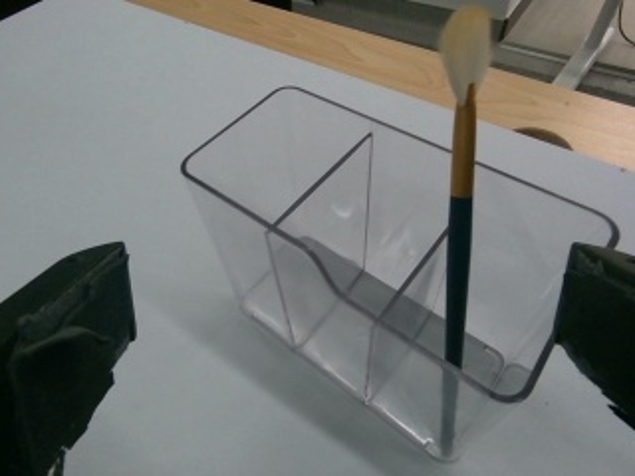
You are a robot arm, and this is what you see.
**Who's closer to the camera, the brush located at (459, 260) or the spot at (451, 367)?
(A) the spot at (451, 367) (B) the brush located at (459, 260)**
A

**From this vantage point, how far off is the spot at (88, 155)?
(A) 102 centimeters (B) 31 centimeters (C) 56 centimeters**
B

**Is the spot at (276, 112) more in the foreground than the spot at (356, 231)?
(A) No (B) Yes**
B

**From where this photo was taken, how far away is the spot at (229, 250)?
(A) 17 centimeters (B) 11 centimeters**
A

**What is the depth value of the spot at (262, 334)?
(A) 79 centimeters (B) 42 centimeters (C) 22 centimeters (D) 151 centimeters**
C

